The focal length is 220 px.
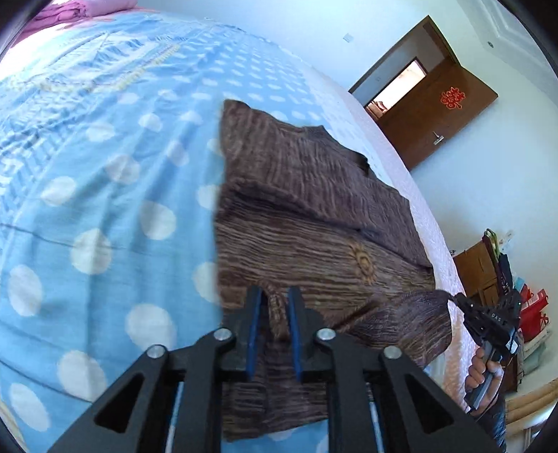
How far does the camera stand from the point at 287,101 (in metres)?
0.392

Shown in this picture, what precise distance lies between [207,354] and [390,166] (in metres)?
0.709

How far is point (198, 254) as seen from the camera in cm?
14.1

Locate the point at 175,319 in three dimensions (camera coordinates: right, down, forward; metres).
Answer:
(-0.061, 0.053, 0.109)

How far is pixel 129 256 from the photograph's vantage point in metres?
0.111

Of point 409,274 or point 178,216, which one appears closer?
point 178,216

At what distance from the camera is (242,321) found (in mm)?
83

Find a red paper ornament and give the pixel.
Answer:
[452,98]

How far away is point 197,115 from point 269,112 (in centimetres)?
14.0

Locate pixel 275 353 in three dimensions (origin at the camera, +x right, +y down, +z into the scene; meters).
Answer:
(-0.002, 0.082, 0.125)

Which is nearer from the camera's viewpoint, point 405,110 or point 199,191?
point 199,191

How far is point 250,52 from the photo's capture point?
52.0 centimetres

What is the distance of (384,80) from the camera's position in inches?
124.77

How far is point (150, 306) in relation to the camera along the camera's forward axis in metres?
0.105

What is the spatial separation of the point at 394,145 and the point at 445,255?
2.292m

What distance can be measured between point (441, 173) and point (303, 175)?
93.66 inches

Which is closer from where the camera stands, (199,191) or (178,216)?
(178,216)

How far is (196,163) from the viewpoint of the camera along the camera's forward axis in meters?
0.185
